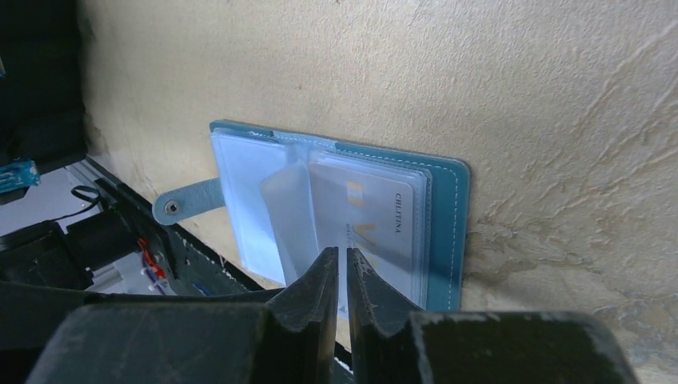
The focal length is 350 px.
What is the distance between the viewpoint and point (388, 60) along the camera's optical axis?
0.122 m

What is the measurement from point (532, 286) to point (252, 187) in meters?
0.147

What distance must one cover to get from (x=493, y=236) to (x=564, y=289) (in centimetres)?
2.8

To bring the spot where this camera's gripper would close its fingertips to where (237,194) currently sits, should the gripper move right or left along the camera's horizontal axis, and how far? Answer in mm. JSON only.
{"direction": "left", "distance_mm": 63}

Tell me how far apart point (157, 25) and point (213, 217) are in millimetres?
143

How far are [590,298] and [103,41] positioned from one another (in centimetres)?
36.4

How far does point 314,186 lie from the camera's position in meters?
0.166

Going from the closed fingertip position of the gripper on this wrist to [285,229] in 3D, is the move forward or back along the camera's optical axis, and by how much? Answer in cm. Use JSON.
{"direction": "forward", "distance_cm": 2.8}

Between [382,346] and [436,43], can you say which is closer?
[382,346]

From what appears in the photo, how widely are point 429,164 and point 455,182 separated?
1.1 centimetres

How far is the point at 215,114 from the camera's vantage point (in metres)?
0.214

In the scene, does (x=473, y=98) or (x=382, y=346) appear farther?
(x=473, y=98)

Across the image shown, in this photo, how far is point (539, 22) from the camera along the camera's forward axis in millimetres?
89

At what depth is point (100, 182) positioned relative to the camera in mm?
472

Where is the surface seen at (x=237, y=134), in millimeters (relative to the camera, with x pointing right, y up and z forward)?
(-60, 35, 192)

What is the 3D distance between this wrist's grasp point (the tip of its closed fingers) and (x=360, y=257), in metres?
0.024

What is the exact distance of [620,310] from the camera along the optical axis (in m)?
0.107

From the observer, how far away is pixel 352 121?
0.145m

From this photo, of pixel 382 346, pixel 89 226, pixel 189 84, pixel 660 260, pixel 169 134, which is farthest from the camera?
pixel 89 226

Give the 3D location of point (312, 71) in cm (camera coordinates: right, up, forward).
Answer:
(-1.4, 5.3, 14.8)

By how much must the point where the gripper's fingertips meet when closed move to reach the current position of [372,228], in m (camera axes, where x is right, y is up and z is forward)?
(0.014, 0.012, 0.004)

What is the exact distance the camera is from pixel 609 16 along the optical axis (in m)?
0.080

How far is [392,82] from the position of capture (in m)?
0.125

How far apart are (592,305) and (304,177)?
12.3 centimetres

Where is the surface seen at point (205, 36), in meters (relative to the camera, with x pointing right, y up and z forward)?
(-0.076, 0.087, 0.188)

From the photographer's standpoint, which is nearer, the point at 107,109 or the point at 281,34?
the point at 281,34

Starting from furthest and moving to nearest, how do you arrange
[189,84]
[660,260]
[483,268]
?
[189,84]
[483,268]
[660,260]
